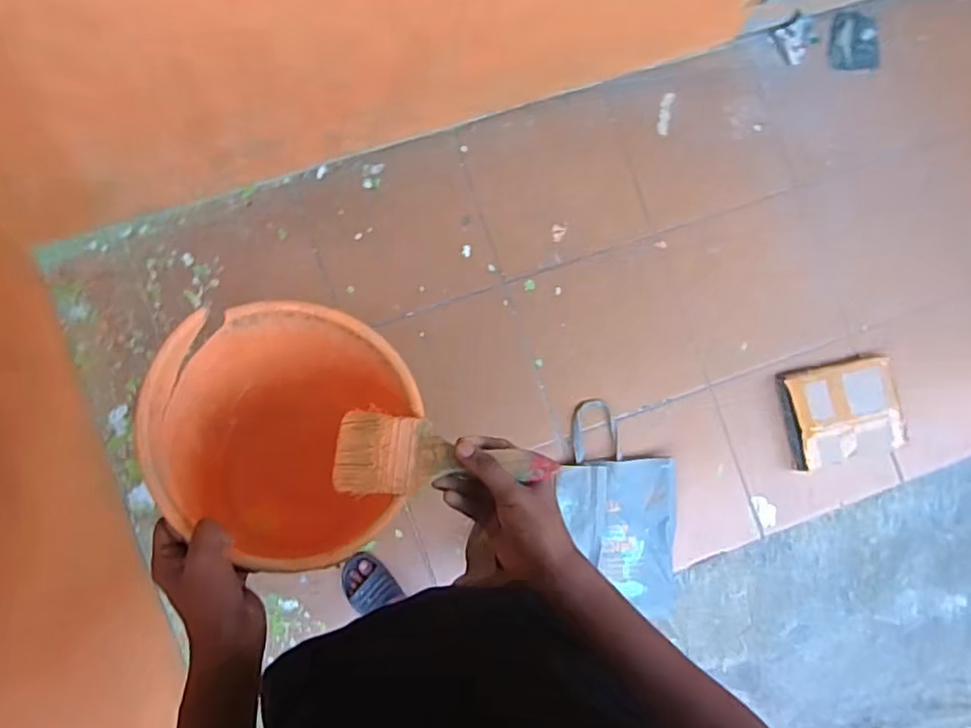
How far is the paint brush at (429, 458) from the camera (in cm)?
54.6
